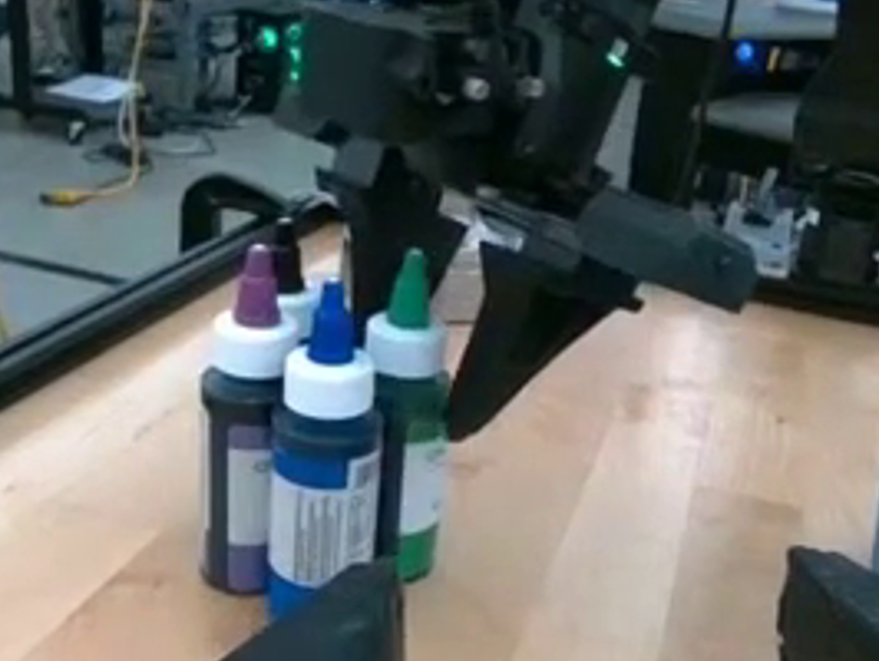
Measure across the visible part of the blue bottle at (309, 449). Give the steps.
Actual span ≈ 3.2 cm
Opposite edges: (272, 448), (377, 451)
Apparent span = √((377 - 272)² + (451 - 448)²) = 105 px
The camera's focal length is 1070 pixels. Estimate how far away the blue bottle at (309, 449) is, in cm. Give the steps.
Distance from the camera = focal length × actual span / apparent span = 1070 × 3.2 / 105 = 32.6 cm
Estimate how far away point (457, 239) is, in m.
0.39
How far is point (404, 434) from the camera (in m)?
0.35
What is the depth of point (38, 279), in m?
2.68
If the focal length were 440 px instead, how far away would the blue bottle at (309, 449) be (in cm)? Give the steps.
Distance from the camera = focal length × actual span / apparent span = 440 × 3.2 / 105 = 13.4 cm
